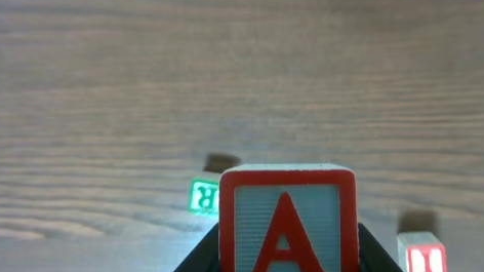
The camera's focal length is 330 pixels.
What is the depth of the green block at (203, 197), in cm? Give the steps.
Actual size ~ 2.9 cm
Edges: (202, 215), (206, 180)
Size in the image = sqrt((206 - 202)**2 + (215 - 180)**2) = 35 px
Depth = focal length * actual size / size in the image = 330 * 2.9 / 35 = 27.3 cm
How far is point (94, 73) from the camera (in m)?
0.31
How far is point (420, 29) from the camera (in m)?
0.29
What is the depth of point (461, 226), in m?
0.29
